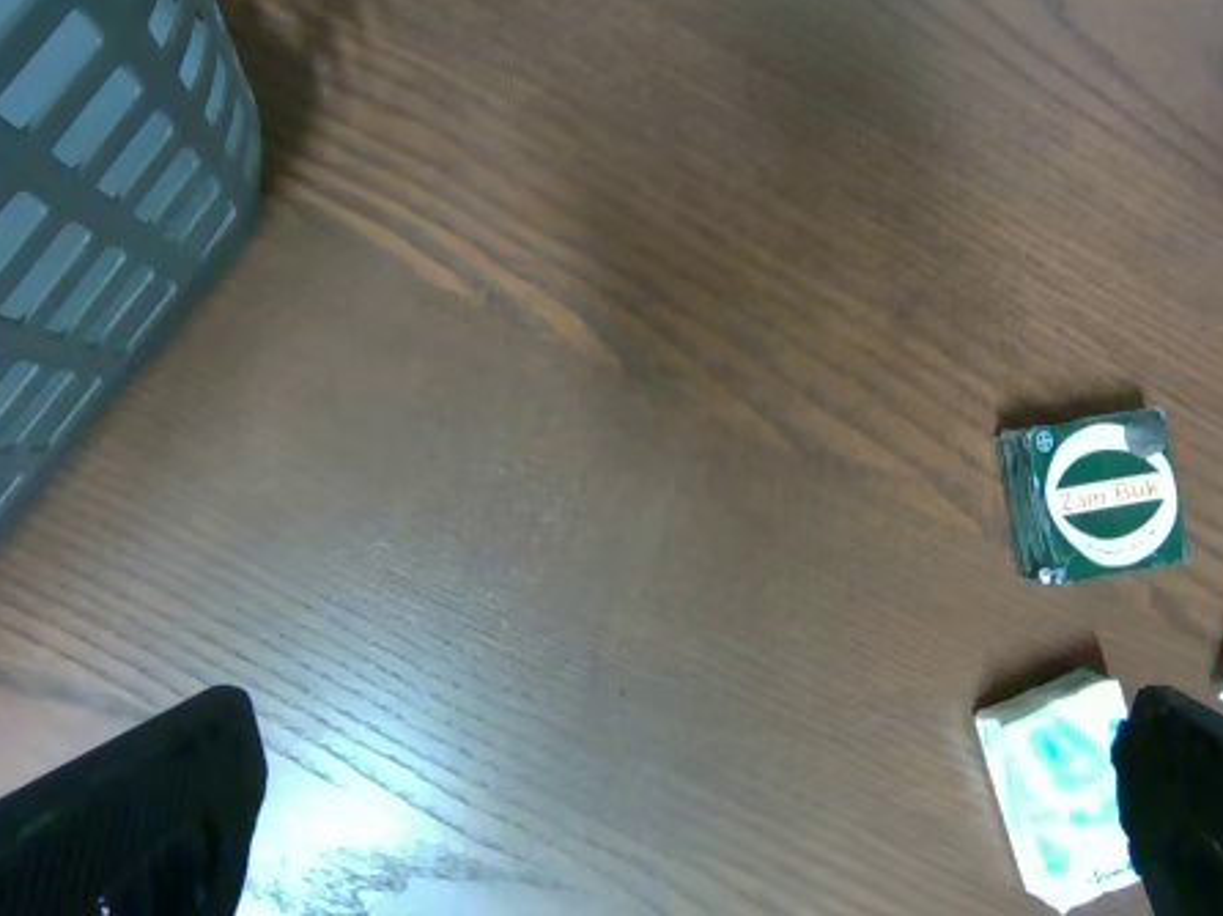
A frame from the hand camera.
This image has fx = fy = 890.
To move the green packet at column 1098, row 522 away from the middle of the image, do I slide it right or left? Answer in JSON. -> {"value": "right"}
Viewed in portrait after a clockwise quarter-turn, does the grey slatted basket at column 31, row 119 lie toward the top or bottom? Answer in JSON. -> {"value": "top"}
